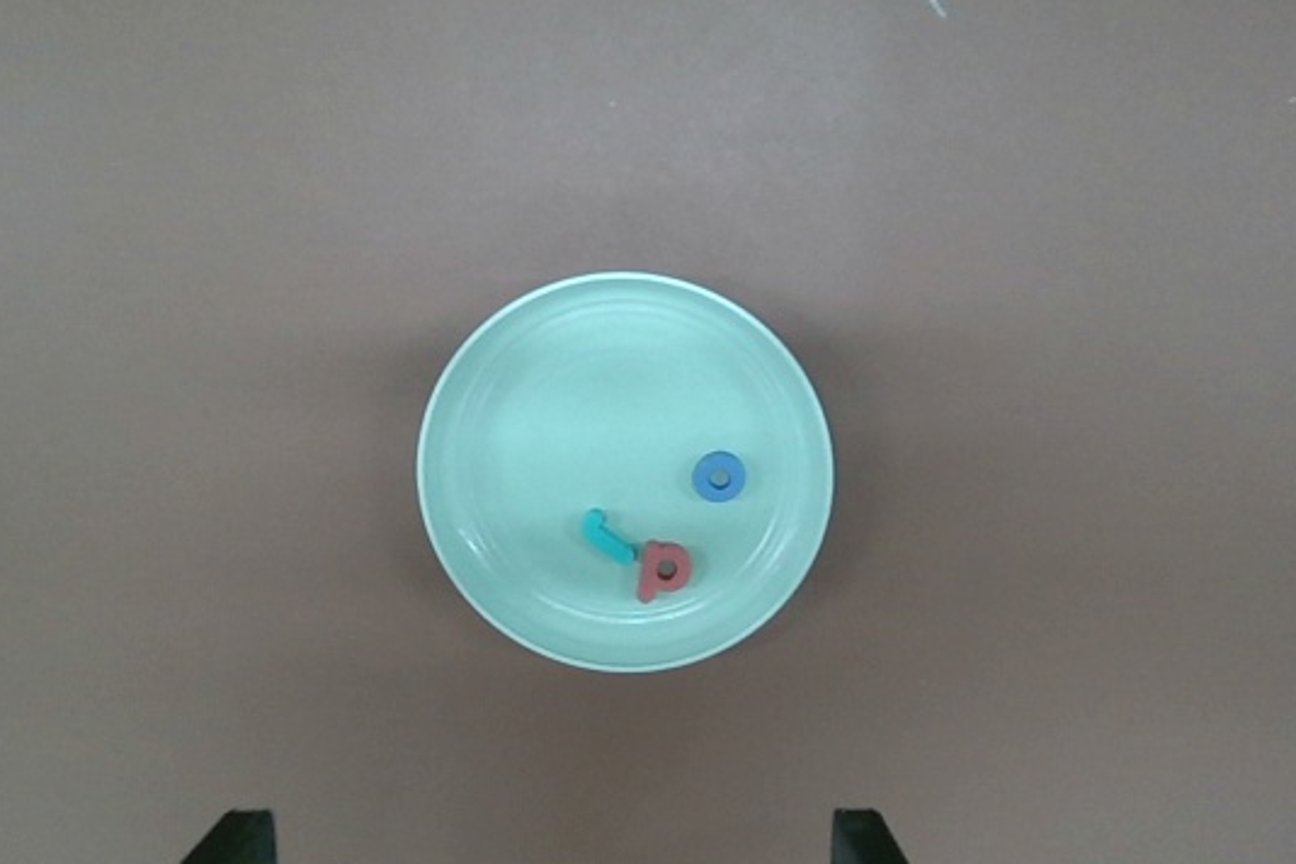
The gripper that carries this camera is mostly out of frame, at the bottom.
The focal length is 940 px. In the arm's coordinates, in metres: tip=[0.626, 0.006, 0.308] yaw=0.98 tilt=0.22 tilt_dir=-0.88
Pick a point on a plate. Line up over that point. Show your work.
Plate: pixel (578, 408)
Spot straight below the gripper: (633, 414)
Offset right in the picture ≈ -0.027 m
Offset up in the picture ≈ 0.002 m
Picture right, in the arm's axes = (cos(yaw), sin(yaw)) = (cos(0.98), sin(0.98)) = (0.557, 0.830)
Picture up, in the arm's axes = (-sin(yaw), cos(yaw)) = (-0.830, 0.557)
Move = offset right × picture right + offset up × picture up = -0.027 × (0.557, 0.830) + 0.002 × (-0.830, 0.557) = (-0.017, -0.021) m
Goal = tip + move = (0.626, 0.006) + (-0.017, -0.021) = (0.609, -0.015) m
Length of the move = √((-0.017)² + (-0.021)²) = 0.027 m
Lined up before the move (within 0.02 m)? 0.027 ≥ 0.02, so no
